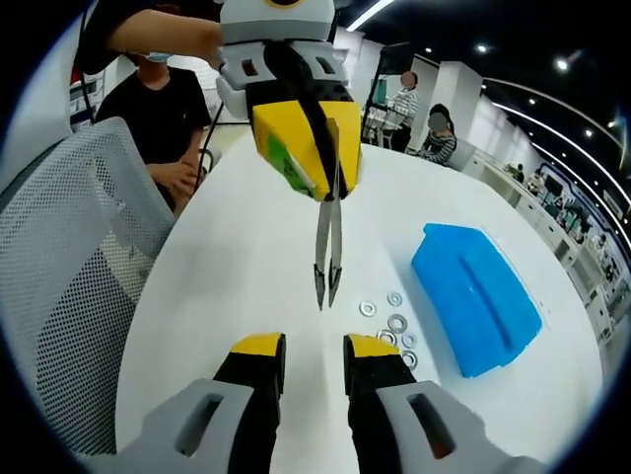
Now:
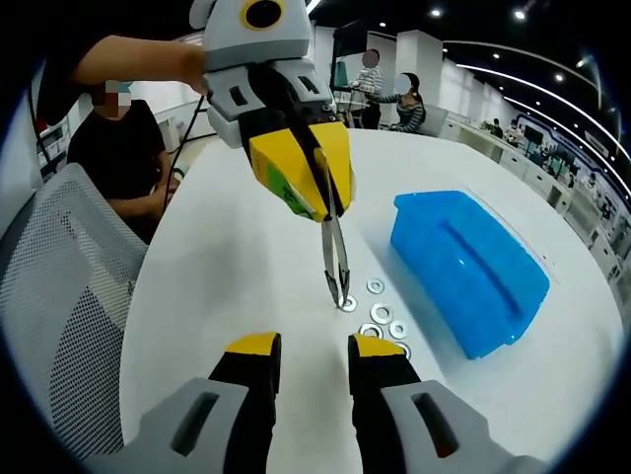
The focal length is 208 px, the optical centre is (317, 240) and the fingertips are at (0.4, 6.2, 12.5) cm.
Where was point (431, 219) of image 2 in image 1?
[450, 250]
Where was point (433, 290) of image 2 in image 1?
[442, 312]
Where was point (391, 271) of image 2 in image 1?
[410, 288]
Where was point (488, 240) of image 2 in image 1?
[494, 277]
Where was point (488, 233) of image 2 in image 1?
[496, 271]
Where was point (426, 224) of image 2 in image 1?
[445, 254]
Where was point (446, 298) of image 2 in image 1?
[452, 320]
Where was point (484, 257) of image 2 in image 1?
[488, 291]
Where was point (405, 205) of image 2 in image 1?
[431, 233]
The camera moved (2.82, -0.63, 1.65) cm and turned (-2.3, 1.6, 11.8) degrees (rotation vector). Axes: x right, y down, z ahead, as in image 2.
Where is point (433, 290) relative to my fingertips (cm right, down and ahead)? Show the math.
Same point in image 1: (442, 312)
Lens distortion: too large to triangulate
Depth by eye ≈ 16.0 cm
Right of the camera ≈ 10.2 cm
Down from the camera ≈ 4.4 cm
Offset = (right, down, depth) - fingertips = (10.2, 4.4, 16.0) - (0.4, 6.2, 12.5) = (9.8, -1.8, 3.5) cm
Between the fingers? no
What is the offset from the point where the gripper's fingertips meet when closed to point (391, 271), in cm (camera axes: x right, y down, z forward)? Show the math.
Same point in image 1: (410, 288)
Lens distortion: too large to triangulate
Depth by eye ≈ 18.8 cm
Right of the camera ≈ 7.1 cm
Down from the camera ≈ 2.9 cm
Offset = (right, down, depth) - fingertips = (7.1, 2.9, 18.8) - (0.4, 6.2, 12.5) = (6.7, -3.3, 6.3) cm
Between the fingers? no
